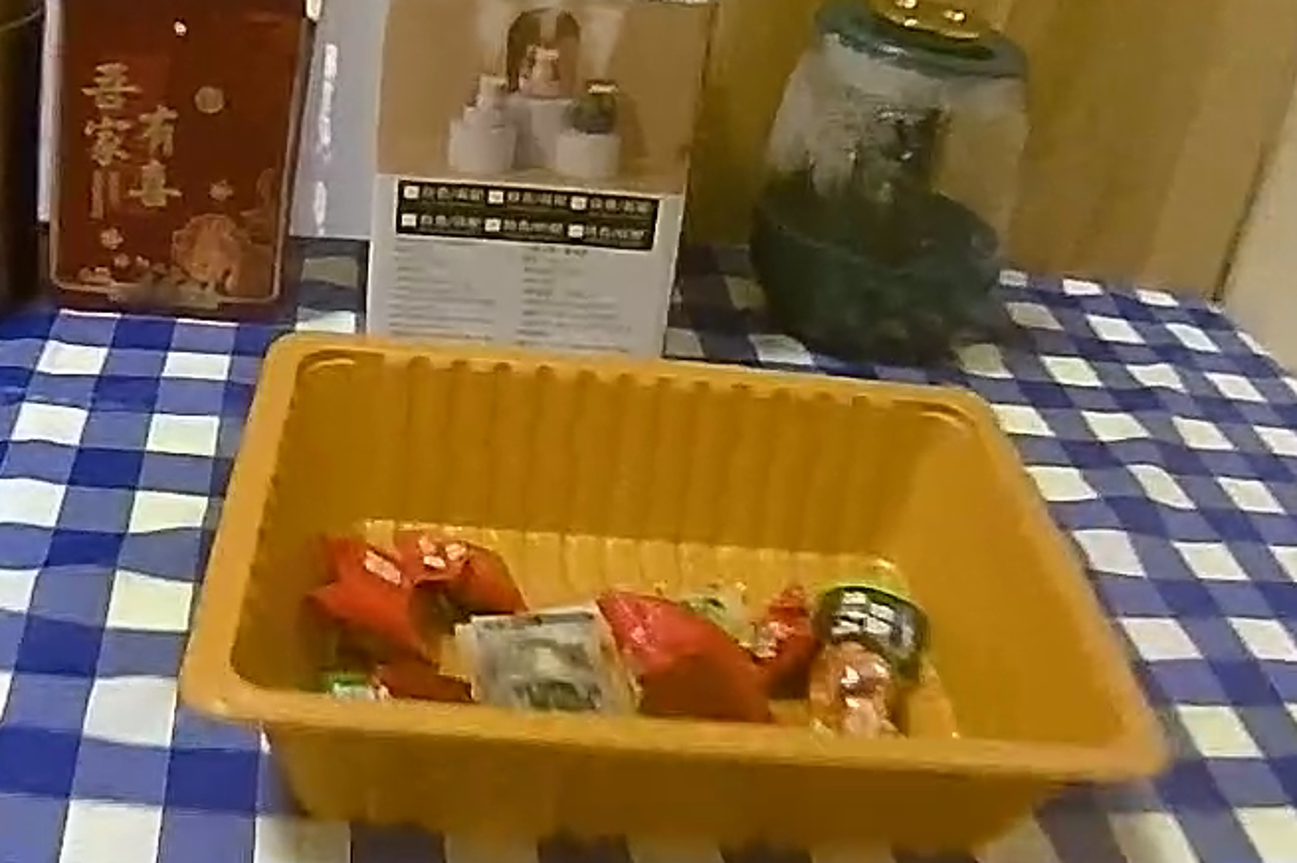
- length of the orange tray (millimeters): 279
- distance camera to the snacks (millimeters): 460
